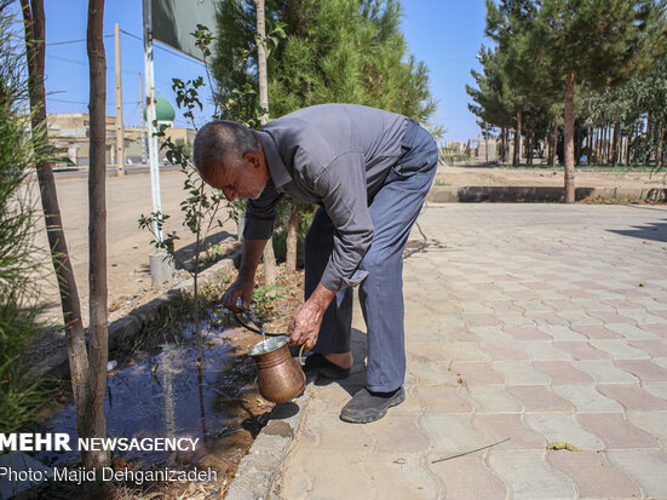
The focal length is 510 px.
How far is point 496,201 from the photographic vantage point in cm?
1437

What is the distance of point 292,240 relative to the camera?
5503 mm

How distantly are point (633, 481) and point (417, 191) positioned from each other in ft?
4.75

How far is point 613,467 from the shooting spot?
1.90 meters

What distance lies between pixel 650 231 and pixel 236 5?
22.0 feet

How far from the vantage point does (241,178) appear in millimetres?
2034

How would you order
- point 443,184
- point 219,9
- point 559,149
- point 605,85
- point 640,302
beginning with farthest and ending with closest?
point 559,149
point 443,184
point 605,85
point 219,9
point 640,302

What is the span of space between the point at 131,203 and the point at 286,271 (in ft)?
29.1

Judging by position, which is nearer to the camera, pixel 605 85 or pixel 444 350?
pixel 444 350

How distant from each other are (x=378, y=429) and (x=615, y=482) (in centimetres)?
95

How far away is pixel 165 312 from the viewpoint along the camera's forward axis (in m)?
4.05

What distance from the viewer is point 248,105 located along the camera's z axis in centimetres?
384

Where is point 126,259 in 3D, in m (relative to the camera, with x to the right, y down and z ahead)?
(-2.71, 0.13, 6.73)

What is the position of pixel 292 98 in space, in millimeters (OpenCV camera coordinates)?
(-390, -1440, 4841)

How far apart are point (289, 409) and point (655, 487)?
4.95ft

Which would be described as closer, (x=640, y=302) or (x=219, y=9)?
(x=640, y=302)

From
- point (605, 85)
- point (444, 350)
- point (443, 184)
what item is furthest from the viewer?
point (443, 184)

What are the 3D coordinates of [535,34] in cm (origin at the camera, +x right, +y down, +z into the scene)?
(479, -510, 1187)

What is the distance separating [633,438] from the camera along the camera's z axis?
2.09 metres

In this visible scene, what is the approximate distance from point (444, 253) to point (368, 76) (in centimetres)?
251

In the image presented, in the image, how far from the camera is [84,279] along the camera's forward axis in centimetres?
550

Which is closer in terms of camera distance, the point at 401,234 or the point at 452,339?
the point at 401,234

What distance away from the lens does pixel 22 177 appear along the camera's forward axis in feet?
4.44
